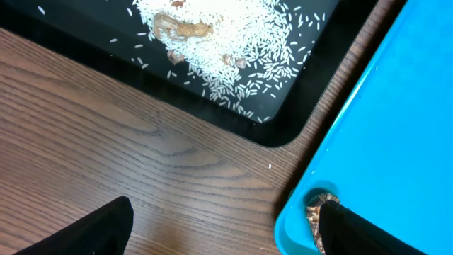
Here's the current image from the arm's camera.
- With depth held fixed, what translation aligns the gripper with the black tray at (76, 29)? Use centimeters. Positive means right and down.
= [-12.5, -6.3]
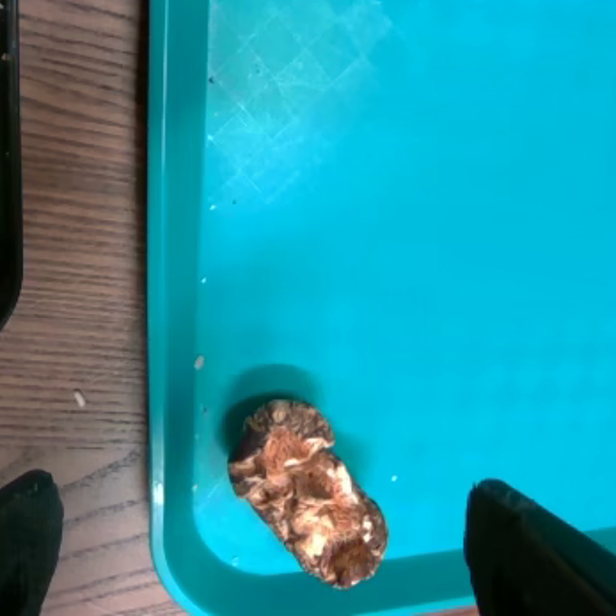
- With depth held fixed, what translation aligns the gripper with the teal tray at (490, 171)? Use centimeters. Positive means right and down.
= [+7.7, -2.5]
